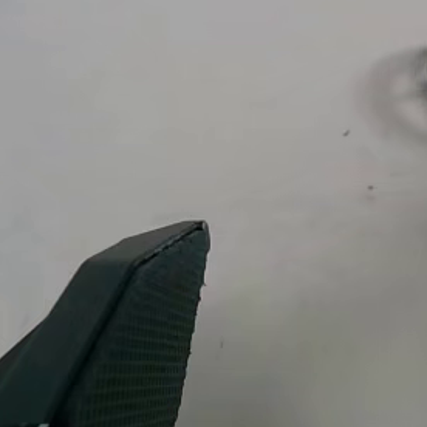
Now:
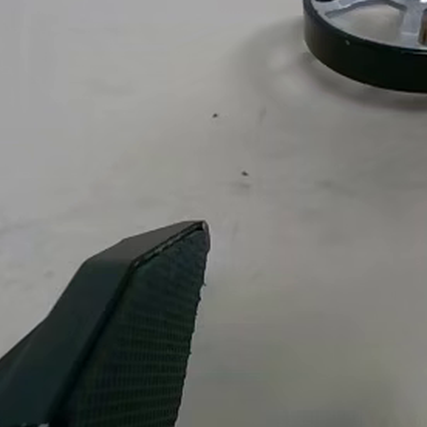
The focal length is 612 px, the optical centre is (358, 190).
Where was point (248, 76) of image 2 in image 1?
[375, 102]
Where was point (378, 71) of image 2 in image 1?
out of view
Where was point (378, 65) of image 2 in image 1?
out of view
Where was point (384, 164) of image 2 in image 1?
out of view
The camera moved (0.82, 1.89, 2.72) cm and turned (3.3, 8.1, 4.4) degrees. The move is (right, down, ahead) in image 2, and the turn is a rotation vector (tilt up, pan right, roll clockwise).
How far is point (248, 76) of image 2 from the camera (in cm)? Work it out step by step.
In image 1: (375, 102)
Lens distortion: small
Without the rotation = (375, 102) rotated by (-3.3, -8.1, -4.4) degrees = (283, 140)
Parallax in y = 140 - 76 = 64 px
Pixels from centre = 140 - 190 = -50 px
Depth = (focal length · move down - pixels from centre · move ahead) / parallax = (612 · 1.89 - (-50) · 2.72) / 64 = (1156.68 - (-136)) / 64 = 1292.68 / 64 = 20.2 cm
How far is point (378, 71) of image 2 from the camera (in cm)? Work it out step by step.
In image 1: out of view, so can't triangulate
Depth ≈ 18.4 cm
